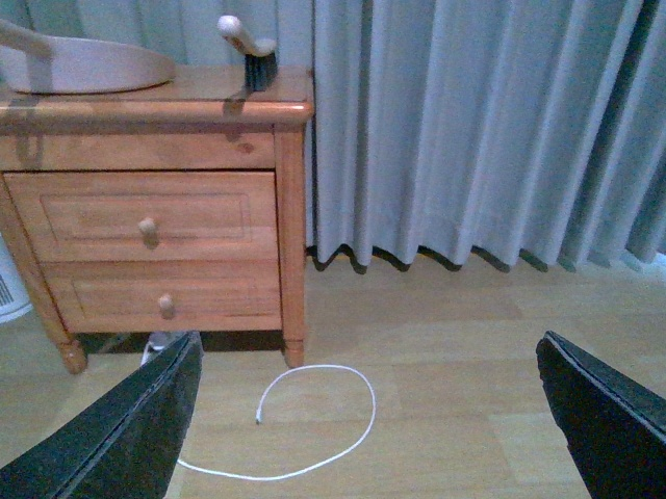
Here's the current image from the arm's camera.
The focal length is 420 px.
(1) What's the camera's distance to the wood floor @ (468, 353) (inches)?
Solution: 34.2
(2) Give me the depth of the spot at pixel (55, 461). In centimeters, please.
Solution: 6.2
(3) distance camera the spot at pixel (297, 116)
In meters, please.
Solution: 0.549
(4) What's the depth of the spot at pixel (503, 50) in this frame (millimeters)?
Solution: 831
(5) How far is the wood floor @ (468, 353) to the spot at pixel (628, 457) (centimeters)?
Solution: 84.4
